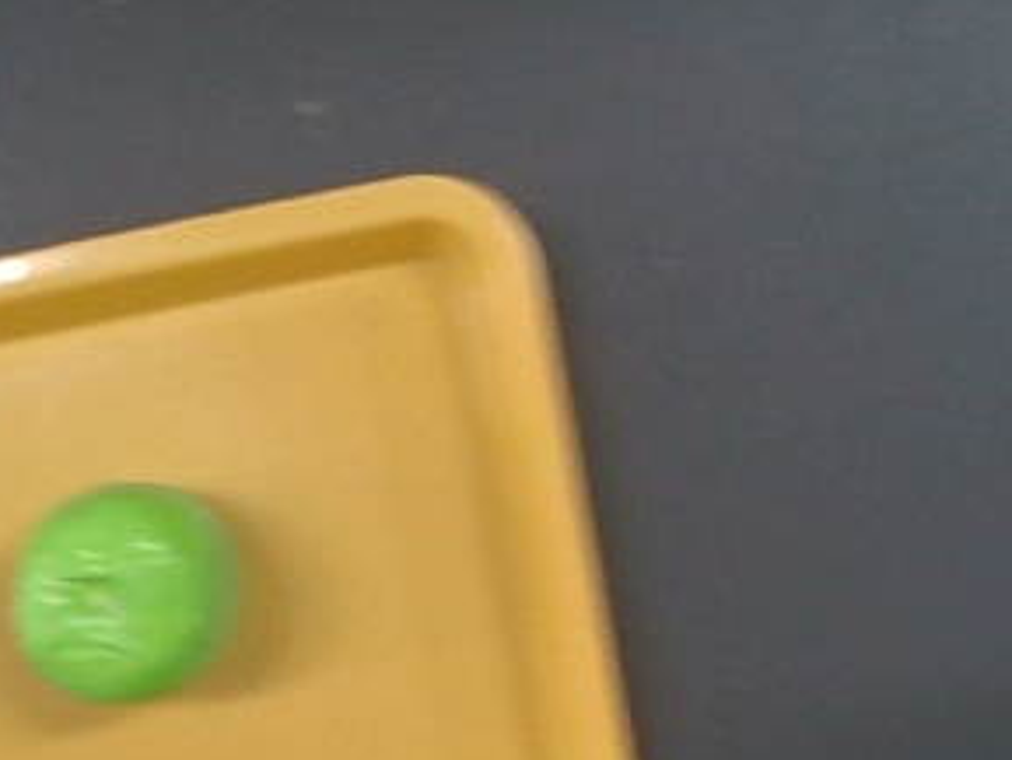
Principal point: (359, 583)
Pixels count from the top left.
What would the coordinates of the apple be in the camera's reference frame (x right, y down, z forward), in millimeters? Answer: [-72, 4, 429]
